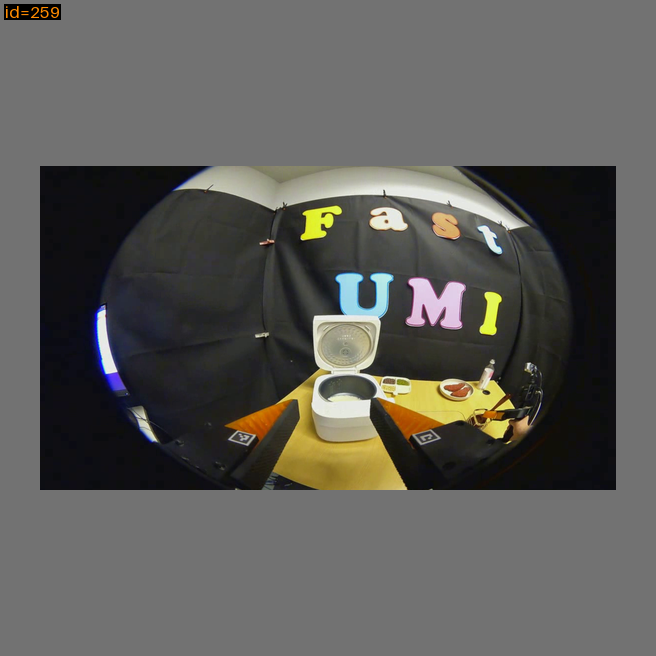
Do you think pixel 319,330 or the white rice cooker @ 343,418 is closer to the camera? The white rice cooker @ 343,418, it seems.
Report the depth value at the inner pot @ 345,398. Roughly 572 mm from the viewpoint.
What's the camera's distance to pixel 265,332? It's about 1006 mm away.
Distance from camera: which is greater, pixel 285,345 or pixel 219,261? Farther: pixel 285,345
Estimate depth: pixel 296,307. Roughly 985 mm from the viewpoint.
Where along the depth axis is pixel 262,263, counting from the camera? It's 950 mm away.
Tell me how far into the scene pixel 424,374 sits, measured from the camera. Around 763 mm.
